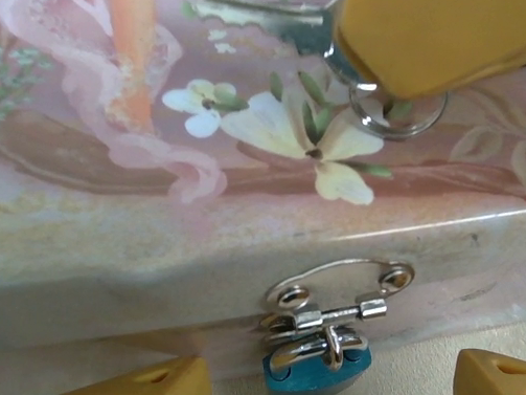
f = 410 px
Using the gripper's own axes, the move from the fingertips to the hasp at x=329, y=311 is 0.0 centimeters right, 2.2 centimeters up and 0.7 centimeters back.
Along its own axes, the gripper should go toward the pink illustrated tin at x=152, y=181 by 2.4 centimeters left and 5.2 centimeters up.
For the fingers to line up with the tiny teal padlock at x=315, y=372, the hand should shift 0.3 centimeters left.
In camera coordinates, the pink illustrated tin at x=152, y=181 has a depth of 5.6 centimeters.
